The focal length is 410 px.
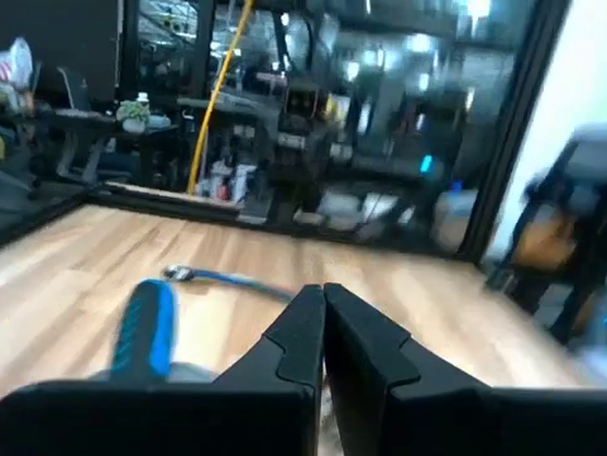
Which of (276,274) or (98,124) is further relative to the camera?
(98,124)

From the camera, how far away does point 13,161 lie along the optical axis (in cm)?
302.3

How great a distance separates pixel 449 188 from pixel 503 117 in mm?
153

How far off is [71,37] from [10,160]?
3.459 ft

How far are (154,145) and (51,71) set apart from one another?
5.209 ft

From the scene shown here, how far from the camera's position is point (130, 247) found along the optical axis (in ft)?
1.93

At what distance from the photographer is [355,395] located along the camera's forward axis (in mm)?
72

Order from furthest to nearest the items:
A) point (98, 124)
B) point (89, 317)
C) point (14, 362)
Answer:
point (98, 124) → point (89, 317) → point (14, 362)

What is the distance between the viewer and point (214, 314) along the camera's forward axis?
45.7 centimetres

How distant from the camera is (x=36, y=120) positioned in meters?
1.81

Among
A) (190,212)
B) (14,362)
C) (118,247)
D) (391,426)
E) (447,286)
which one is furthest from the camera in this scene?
(190,212)

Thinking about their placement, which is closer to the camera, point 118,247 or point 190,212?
point 118,247

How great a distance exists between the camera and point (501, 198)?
758 millimetres

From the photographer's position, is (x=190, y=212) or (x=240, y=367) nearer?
(x=240, y=367)

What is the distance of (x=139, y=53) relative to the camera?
3316 millimetres

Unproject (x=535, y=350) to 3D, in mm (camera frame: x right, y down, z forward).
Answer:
(288, 153, 527)

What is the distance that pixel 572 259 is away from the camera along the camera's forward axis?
832mm

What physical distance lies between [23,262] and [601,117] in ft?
3.33

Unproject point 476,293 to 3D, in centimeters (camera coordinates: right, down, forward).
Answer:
(27.5, 10.5, 67.4)

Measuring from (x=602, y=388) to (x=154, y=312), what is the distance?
47.8cm

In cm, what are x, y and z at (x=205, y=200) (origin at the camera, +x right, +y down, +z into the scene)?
(-21.5, -5.9, 88.3)

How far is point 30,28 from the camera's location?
2.94 meters

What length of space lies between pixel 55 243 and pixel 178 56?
3262mm
